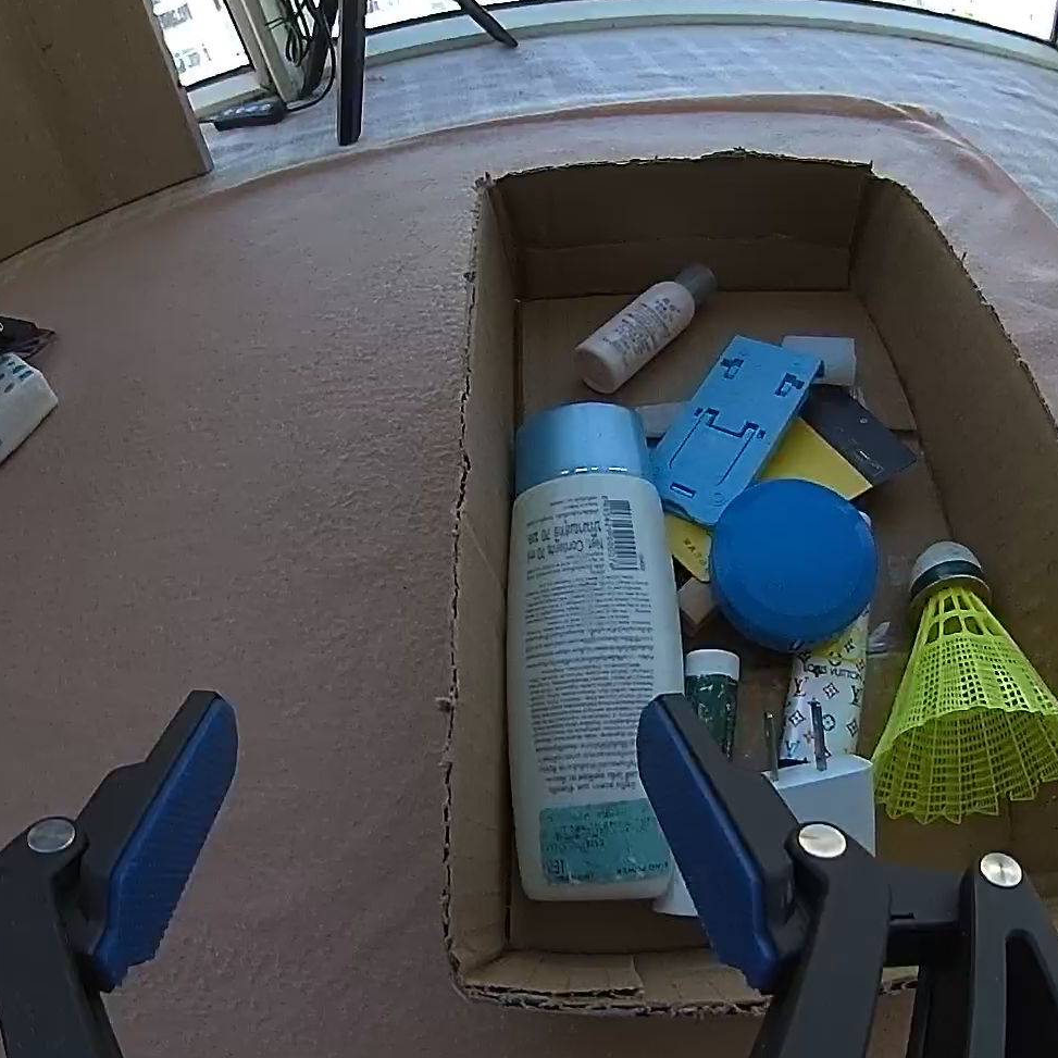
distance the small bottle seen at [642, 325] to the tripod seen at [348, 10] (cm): 33.0
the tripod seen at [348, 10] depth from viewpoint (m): 0.350
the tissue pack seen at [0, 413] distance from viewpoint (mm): 302
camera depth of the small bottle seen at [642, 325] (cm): 22.2
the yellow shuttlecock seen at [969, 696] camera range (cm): 11.3
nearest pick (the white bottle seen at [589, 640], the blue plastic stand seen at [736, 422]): white bottle
